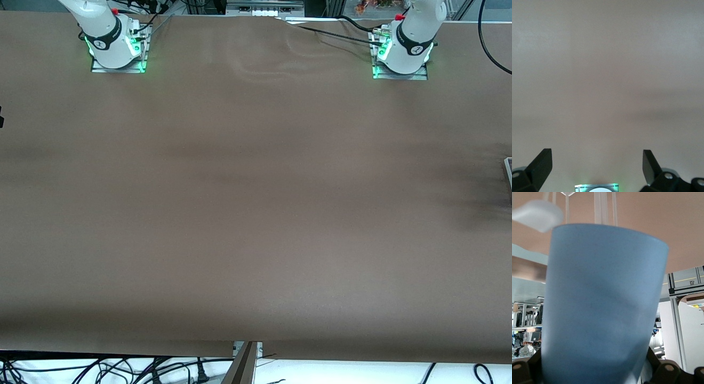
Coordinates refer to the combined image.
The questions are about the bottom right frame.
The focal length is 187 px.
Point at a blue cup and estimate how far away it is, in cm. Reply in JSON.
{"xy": [602, 309], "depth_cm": 10.3}
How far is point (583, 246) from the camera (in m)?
0.099
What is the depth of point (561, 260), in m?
0.105
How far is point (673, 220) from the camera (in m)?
0.380
